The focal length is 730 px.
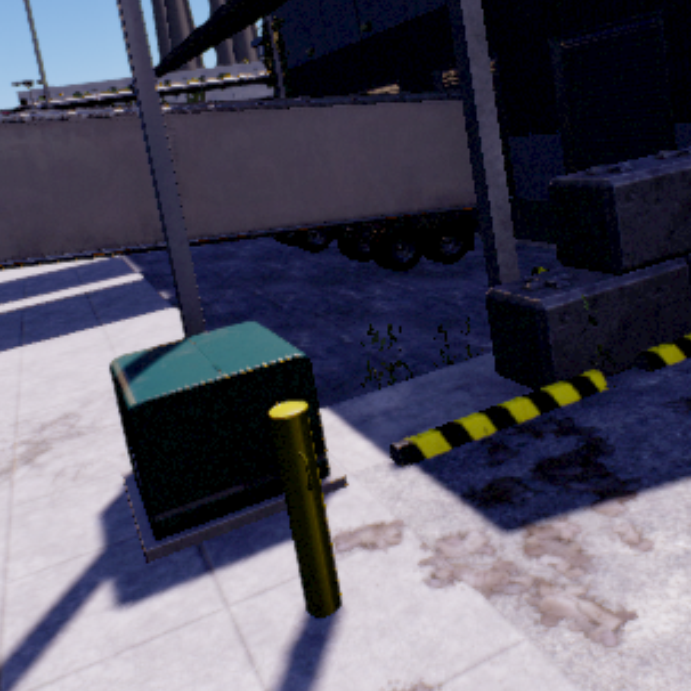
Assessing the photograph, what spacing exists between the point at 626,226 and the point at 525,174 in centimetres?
989

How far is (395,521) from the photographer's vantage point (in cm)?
523

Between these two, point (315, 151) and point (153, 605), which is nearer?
point (153, 605)

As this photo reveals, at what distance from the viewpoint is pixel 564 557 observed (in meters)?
4.77

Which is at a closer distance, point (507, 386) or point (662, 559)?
point (662, 559)

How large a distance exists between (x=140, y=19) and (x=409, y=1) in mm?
14874

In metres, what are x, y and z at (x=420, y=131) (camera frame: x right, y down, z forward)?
(1.72, -4.92, 15.96)

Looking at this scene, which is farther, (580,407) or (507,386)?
(507,386)

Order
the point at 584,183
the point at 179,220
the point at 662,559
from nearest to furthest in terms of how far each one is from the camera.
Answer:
the point at 662,559 → the point at 179,220 → the point at 584,183

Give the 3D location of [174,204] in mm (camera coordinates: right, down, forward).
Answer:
(-1532, -1300, 6476)

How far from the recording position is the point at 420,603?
440 centimetres

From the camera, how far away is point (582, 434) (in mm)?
6218

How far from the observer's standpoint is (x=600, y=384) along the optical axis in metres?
6.94

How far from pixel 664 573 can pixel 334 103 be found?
41.3ft

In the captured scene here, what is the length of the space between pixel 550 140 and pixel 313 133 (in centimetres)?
519

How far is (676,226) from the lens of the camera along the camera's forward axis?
24.2 feet

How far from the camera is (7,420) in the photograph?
28.6 ft

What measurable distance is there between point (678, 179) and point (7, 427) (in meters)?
7.72

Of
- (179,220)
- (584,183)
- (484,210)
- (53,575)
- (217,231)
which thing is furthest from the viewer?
(217,231)

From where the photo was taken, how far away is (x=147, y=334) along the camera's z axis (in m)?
11.5

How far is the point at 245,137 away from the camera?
1449 cm

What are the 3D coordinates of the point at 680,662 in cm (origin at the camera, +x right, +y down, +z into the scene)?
(164, 150, 385)

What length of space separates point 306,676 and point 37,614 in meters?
1.97
